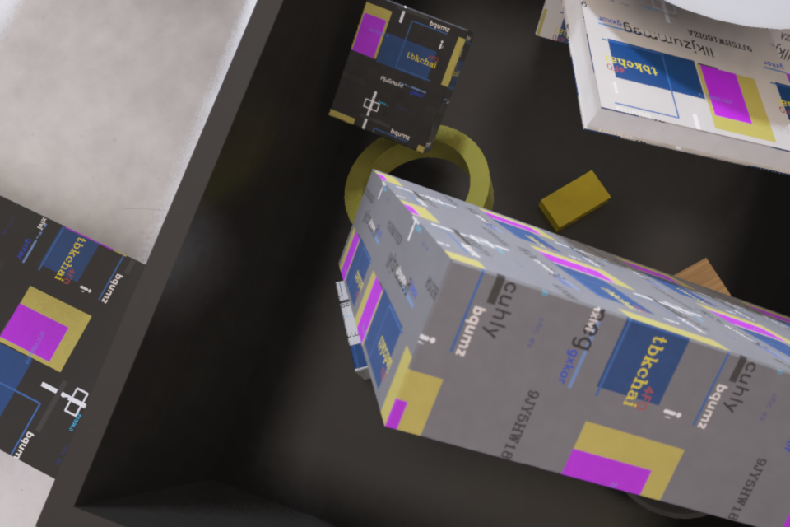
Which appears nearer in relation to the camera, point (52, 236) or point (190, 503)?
point (190, 503)

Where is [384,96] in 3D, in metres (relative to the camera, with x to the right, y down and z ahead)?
(-0.007, -0.112, 0.486)

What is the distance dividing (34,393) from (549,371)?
445mm

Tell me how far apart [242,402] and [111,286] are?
13.3 centimetres

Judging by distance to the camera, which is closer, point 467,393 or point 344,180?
point 467,393

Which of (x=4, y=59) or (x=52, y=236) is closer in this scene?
(x=52, y=236)

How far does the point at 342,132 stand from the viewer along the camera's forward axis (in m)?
0.597

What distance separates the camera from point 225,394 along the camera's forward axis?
50.4cm

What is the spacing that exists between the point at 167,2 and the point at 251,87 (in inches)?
12.65

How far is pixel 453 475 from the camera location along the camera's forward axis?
53.3cm

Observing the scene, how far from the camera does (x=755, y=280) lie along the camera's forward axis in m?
0.555

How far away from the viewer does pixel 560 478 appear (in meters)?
0.529

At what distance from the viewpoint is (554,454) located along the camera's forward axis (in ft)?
0.762

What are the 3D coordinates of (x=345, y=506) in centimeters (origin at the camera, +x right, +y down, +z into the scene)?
(-3.7, 17.8, 53.2)

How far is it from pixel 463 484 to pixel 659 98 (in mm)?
306

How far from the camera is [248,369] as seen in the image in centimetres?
54.1

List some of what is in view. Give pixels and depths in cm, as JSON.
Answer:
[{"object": "block", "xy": [574, 201], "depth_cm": 56.3}]

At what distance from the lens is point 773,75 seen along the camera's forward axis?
1.359 feet
